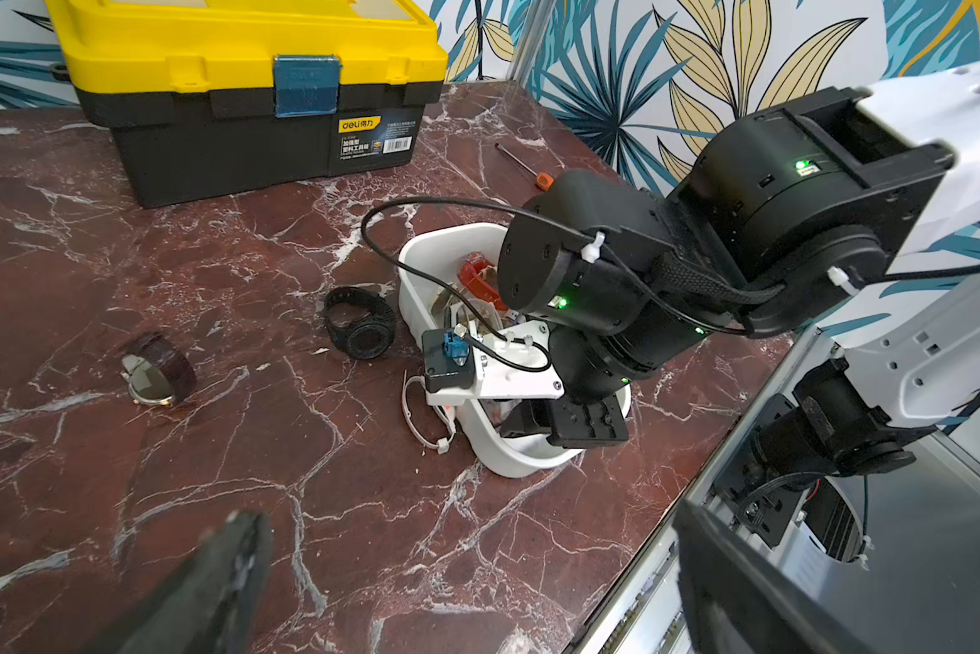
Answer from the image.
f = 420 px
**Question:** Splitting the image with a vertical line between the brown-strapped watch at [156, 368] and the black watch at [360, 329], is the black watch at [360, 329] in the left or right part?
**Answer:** right

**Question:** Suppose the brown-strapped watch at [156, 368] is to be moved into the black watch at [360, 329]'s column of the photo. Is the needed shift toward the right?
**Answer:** yes

